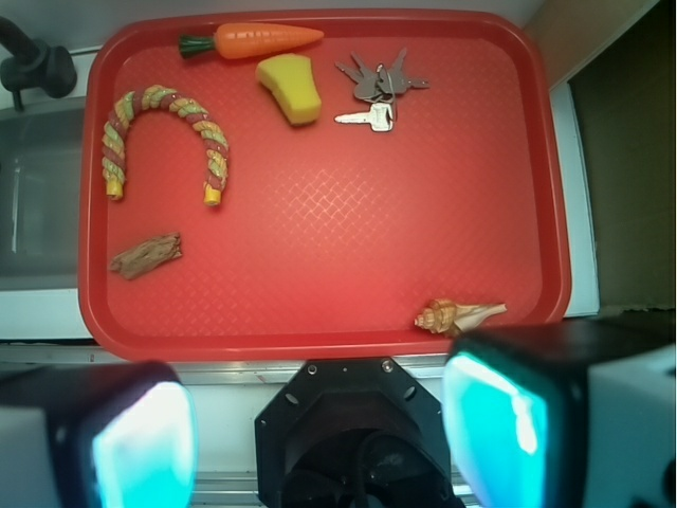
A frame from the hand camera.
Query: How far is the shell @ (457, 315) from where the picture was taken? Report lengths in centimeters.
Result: The depth is 26.9 centimeters.
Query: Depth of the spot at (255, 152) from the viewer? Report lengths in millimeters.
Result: 294 millimeters.
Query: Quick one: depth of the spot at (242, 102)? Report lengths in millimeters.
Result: It's roughly 298 millimeters from the lens.
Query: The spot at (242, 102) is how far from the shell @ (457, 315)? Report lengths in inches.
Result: Around 9.9 inches, point to point.
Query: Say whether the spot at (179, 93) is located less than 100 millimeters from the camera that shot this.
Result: No
